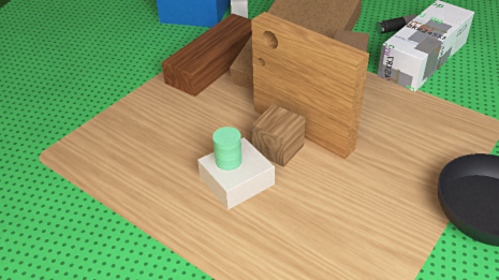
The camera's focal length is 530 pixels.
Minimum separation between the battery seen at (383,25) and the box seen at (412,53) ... 2.0 cm
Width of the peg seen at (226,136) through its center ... 3.2 cm
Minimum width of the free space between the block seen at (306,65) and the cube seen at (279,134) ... 1.3 cm
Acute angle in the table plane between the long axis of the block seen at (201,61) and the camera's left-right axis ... 54 deg
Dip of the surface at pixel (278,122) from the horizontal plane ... 0 deg
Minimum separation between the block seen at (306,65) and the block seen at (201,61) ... 9.0 cm
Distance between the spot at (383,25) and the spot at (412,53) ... 14.9 cm
